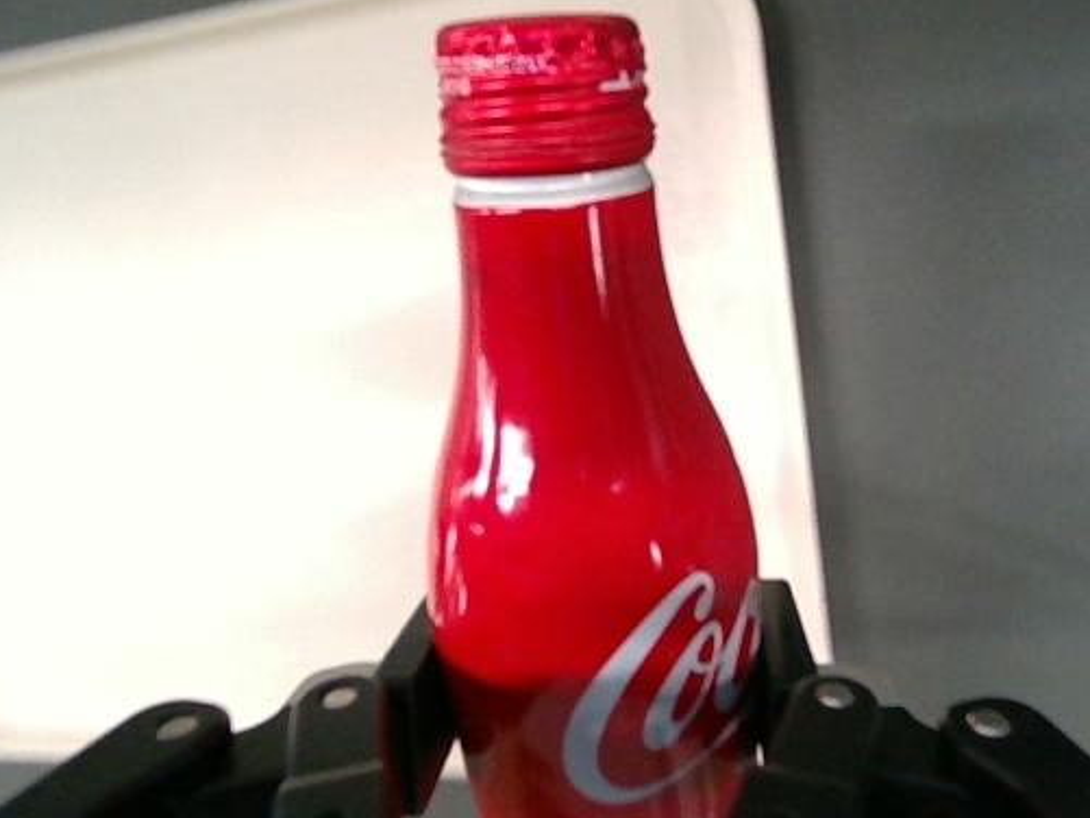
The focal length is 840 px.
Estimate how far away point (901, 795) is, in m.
0.095
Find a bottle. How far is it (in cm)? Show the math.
Location: (592, 590)
Endpoints: (447, 434), (723, 434)
Apparent size = 723 - 447 = 276 px
True size ~ 3.7 cm
Distance = focal length * true size / apparent size = 840 * 3.7 / 276 = 11.3 cm
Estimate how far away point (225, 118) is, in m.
0.284
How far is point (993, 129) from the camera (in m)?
0.233
